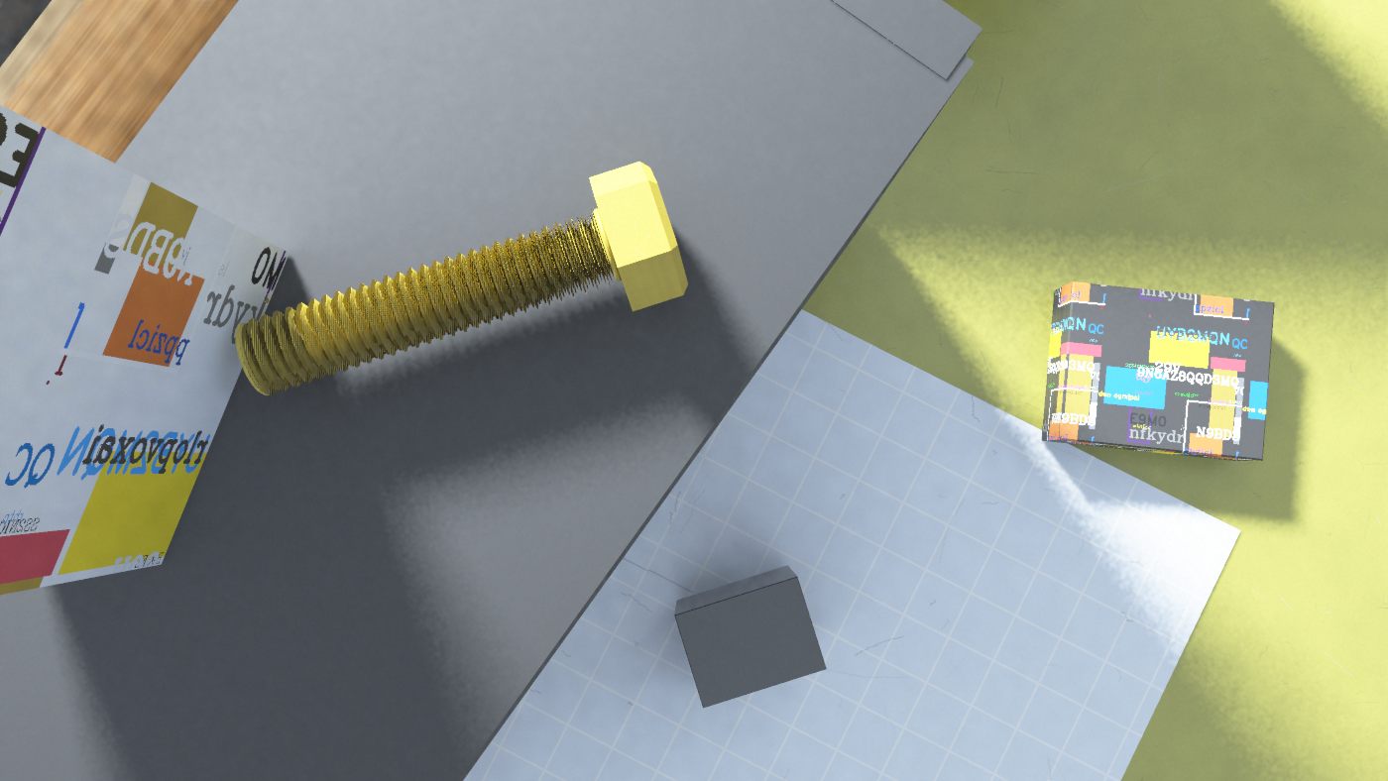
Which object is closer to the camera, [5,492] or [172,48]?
[5,492]

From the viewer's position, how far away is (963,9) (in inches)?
21.99

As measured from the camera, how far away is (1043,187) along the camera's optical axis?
1.815 ft

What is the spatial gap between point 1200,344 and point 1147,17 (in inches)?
6.40

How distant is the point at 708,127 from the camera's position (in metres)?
0.314

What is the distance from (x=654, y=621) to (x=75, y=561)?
31.2 centimetres

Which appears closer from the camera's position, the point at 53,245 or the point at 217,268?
the point at 53,245

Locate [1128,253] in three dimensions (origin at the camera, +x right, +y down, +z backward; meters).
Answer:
(0.205, -0.065, -0.551)

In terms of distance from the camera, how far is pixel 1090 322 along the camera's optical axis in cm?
52.0

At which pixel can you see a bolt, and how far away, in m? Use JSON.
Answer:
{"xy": [474, 287], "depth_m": 0.289}

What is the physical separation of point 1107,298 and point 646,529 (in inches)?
9.15

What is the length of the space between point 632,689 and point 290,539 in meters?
0.263

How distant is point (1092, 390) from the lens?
51.8 centimetres

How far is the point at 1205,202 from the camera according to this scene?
1.812 feet

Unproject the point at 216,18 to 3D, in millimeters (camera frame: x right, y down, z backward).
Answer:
(-170, -133, -417)

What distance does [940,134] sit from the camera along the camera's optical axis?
0.555 metres

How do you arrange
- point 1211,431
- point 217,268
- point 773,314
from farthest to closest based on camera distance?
point 1211,431, point 773,314, point 217,268

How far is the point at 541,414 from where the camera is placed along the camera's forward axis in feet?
1.014
